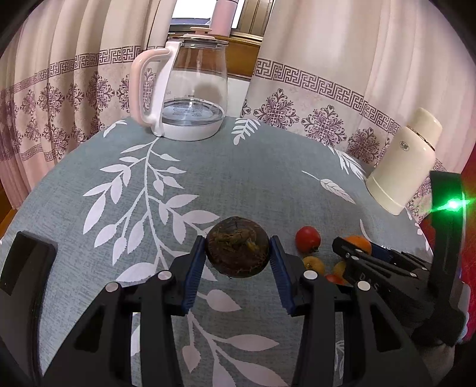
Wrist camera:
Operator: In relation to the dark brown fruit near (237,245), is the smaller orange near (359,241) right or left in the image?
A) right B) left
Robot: A
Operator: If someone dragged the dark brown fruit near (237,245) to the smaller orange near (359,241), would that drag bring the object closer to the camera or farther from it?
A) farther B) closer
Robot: A
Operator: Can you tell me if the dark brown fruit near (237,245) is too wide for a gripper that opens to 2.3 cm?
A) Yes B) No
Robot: A
